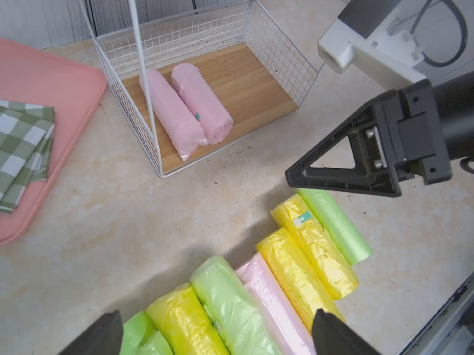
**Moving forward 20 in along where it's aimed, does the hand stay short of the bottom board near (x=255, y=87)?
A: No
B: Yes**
A

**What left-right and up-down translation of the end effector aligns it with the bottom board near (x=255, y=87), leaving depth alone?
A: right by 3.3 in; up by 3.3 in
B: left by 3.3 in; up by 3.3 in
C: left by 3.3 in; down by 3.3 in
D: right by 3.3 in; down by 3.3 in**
A

